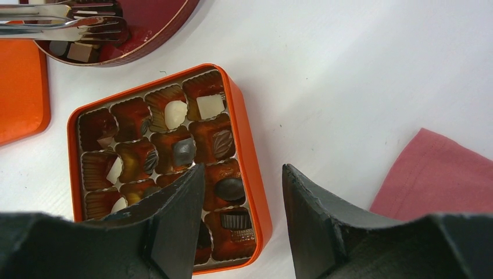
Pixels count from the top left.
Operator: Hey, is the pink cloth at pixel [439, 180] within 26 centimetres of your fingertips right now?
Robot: yes
